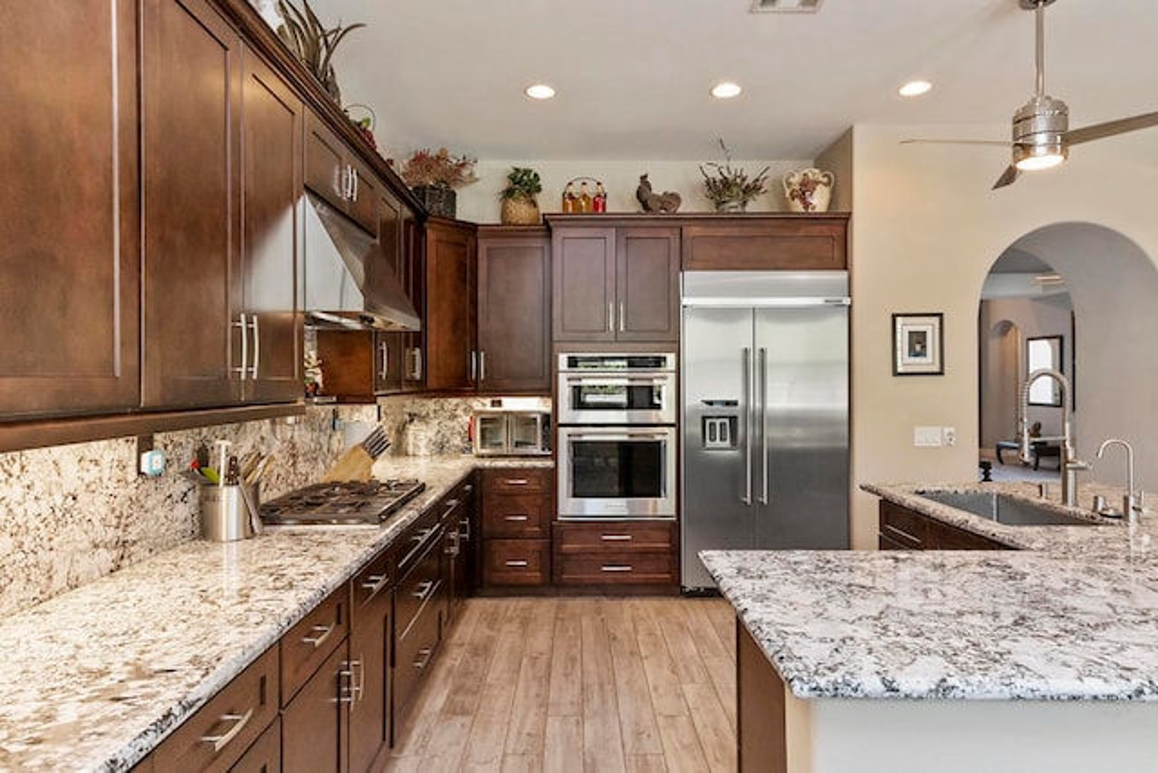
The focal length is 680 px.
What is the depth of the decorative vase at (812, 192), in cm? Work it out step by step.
Edges: (782, 186), (834, 186)
Physical size ≈ 33.6 cm
Size in the image = 834 − 782 = 52 px
Distance = focal length × physical size ÷ size in the image = 680 × 33.6 ÷ 52 = 439.4 cm
